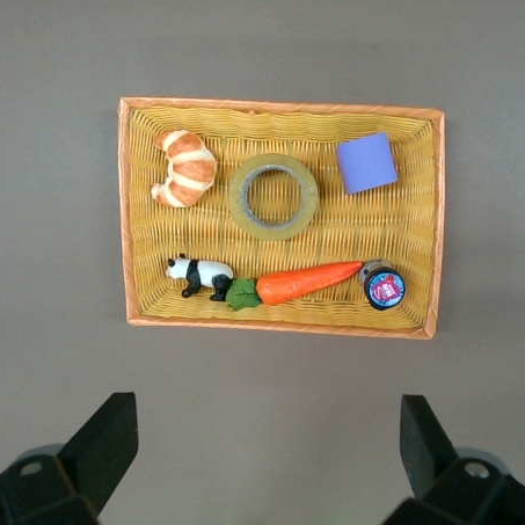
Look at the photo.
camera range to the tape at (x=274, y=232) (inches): 22.6
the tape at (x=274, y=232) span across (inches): 4.3
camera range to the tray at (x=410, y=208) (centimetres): 59.3
